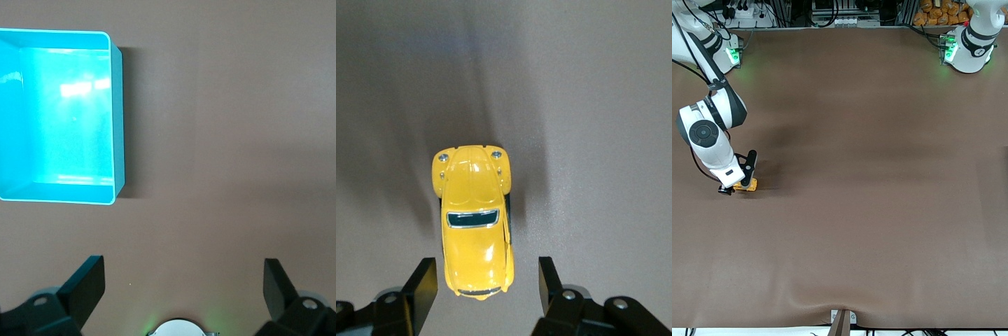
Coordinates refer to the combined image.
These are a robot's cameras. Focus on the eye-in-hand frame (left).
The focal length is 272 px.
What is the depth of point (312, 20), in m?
0.555
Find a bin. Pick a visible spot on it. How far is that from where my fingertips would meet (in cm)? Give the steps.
Where the fingertips would meet: at (184, 273), depth ≈ 16.4 cm
Bin: at (53, 115), depth ≈ 59.7 cm
Ahead = object depth - fingertip depth = 59.7 - 16.4 = 43.3 cm
Right of the fingertips ≈ -32.0 cm
Down from the fingertips ≈ -18.4 cm
Distance = √(ahead² + right² + down²) = √(43.3² + (-32.0)² + (-18.4)²) = 56.9 cm
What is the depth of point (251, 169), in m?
0.623
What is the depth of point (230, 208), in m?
0.644
